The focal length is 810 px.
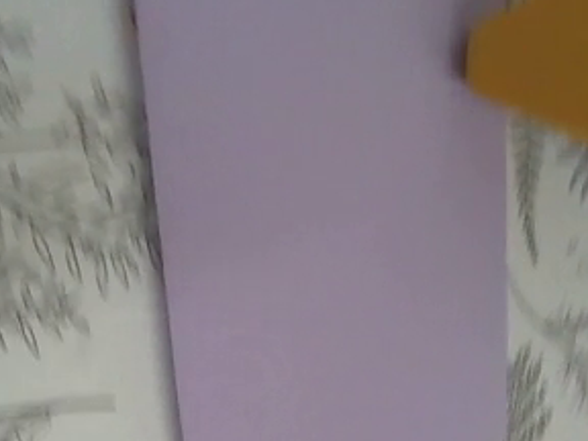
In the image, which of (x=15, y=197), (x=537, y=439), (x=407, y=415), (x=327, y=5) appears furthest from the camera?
(x=537, y=439)

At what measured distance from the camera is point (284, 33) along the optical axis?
0.523 ft

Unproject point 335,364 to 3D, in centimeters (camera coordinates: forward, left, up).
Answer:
(17.4, -0.9, -3.2)

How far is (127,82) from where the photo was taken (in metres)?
0.140

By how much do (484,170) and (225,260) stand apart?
75 millimetres

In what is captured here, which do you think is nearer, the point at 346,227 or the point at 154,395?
the point at 154,395

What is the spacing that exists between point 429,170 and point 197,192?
0.061m

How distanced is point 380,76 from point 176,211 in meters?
0.056

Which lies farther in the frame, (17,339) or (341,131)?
(341,131)

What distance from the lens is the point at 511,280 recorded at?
0.208 m

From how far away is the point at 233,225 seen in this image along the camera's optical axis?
156mm

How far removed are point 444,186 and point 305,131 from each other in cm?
4.2

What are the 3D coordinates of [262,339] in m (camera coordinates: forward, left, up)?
(0.162, 0.006, -0.024)

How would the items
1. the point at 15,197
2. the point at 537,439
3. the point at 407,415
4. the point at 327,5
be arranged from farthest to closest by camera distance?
the point at 537,439
the point at 407,415
the point at 327,5
the point at 15,197

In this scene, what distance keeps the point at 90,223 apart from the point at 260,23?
5.0 centimetres

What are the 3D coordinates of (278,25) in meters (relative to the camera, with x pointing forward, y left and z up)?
(0.158, 0.003, 0.037)

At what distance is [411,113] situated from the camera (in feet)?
0.594

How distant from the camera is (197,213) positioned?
0.494ft

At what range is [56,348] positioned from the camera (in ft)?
0.446

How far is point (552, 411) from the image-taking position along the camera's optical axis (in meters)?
0.224

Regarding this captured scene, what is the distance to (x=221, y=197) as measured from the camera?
0.154 metres

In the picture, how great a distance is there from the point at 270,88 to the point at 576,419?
14.1 cm

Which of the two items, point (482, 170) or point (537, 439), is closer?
point (482, 170)
